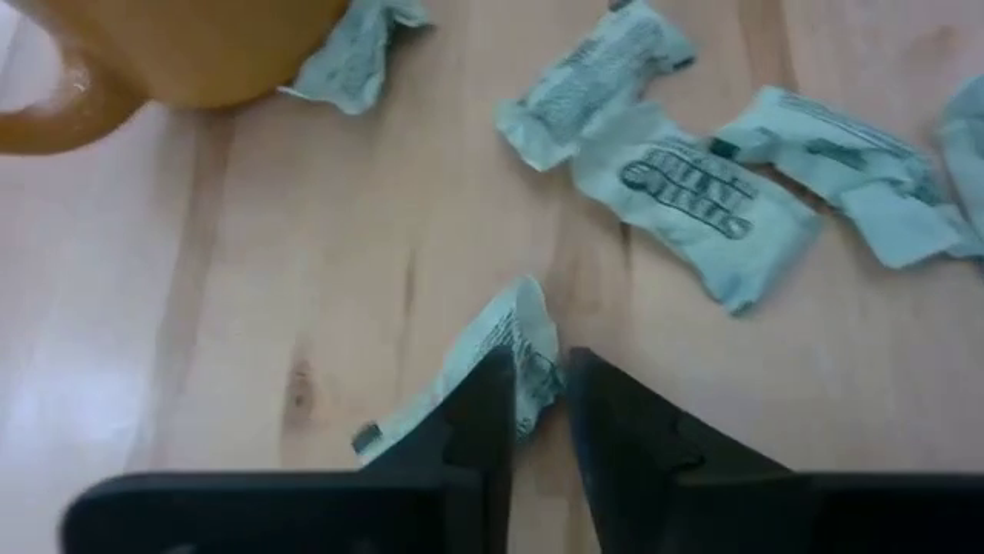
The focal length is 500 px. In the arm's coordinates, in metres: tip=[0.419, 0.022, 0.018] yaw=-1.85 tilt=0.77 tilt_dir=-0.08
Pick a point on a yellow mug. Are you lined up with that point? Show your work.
Yellow mug: at (182, 53)
Where the gripper would land if it went straight down: (542, 368)
Offset right in the picture ~ -0.092 m
Offset up in the picture ~ 0.086 m
Picture right, in the arm's axes = (cos(yaw), sin(yaw)) = (cos(-1.85), sin(-1.85)) = (-0.276, -0.961)
Picture up, in the arm's axes = (-sin(yaw), cos(yaw)) = (0.961, -0.276)
Move = offset right * picture right + offset up * picture up = -0.092 * (-0.276, -0.961) + 0.086 * (0.961, -0.276) = (0.108, 0.065) m
Goal = tip + move = (0.419, 0.022) + (0.108, 0.065) = (0.527, 0.087) m
Distance to move = sqrt(0.108**2 + 0.065**2) = 0.126 m
Lined up (within 0.02 m)? 0.126 >= 0.02, so no
